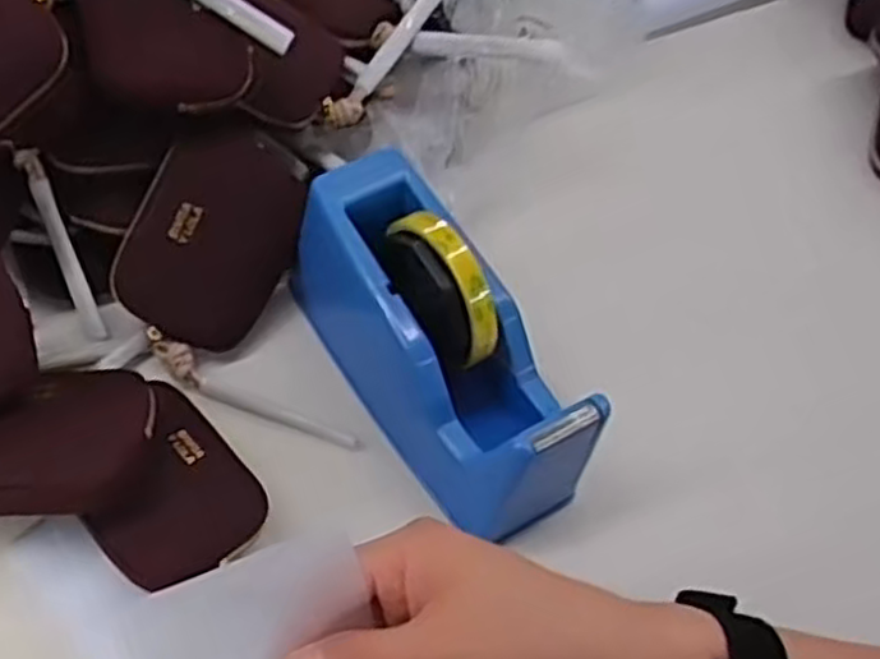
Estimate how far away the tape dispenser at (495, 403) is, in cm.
48.2
